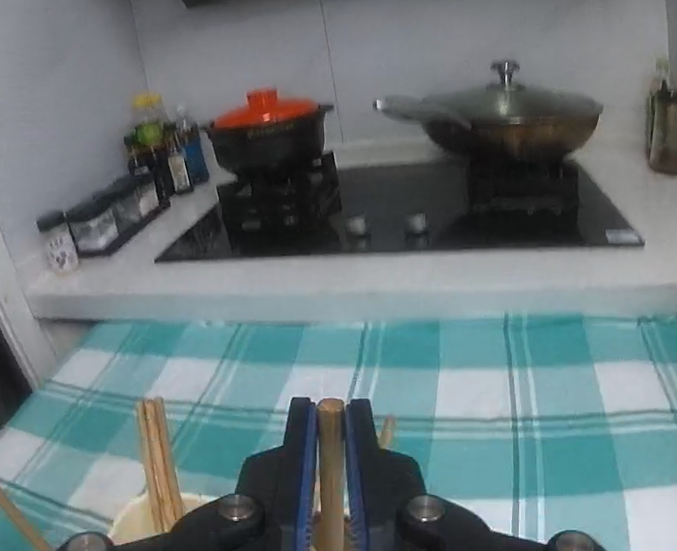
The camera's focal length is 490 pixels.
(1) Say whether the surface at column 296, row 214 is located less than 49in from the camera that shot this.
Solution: Yes.
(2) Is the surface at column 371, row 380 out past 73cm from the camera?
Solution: No.
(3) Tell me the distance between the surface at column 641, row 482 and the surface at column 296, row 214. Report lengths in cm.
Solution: 64.2cm.
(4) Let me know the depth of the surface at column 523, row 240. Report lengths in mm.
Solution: 632mm.
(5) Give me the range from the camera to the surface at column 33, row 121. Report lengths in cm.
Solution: 74.0cm.
